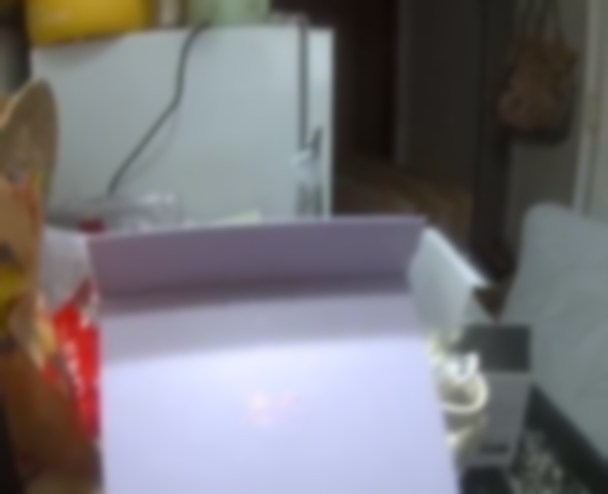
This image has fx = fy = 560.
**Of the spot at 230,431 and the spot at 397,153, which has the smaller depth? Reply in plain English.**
the spot at 230,431

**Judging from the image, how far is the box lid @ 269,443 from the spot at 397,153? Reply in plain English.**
roughly 12.2 ft

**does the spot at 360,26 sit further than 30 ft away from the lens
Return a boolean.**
false

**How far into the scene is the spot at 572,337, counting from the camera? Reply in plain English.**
That's 2.5 ft.

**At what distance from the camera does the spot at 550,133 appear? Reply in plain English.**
Roughly 6.7 ft from the viewpoint.

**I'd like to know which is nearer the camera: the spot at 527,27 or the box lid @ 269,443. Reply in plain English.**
The nearer one is the box lid @ 269,443.

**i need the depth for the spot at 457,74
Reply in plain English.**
Estimated at 10.4 ft.

